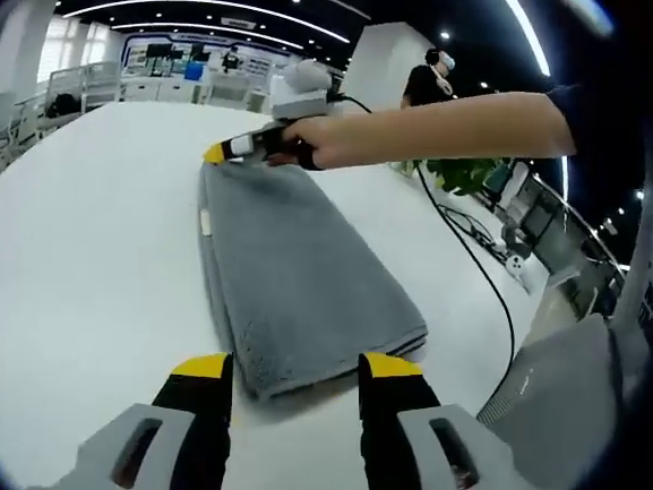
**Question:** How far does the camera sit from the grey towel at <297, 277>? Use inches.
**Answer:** Maybe 8.0 in.

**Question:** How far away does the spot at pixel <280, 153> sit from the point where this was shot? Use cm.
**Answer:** The spot at pixel <280, 153> sits about 28.7 cm away.

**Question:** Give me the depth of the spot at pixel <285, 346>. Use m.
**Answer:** The camera is 0.145 m from the spot at pixel <285, 346>.

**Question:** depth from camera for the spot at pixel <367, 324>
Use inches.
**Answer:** Around 7.4 in.

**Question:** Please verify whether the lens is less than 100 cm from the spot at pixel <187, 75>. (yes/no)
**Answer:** no

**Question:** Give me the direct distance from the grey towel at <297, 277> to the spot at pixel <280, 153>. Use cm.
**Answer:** That's roughly 17.2 cm.

